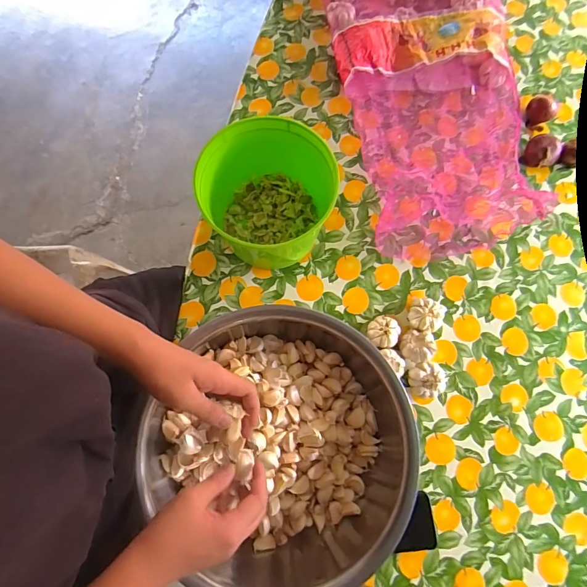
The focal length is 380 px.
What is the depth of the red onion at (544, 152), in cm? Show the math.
Opposite edges: (523, 150), (561, 150)
Actual size ~ 7.5 cm
Size in the image = 561 - 523 = 38 px
Depth = focal length * actual size / size in the image = 380 * 7.5 / 38 = 75.0 cm
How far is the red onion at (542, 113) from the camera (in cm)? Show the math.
Opposite edges: (524, 111), (557, 111)
Actual size ~ 6.7 cm
Size in the image = 557 - 524 = 33 px
Depth = focal length * actual size / size in the image = 380 * 6.7 / 33 = 77.2 cm
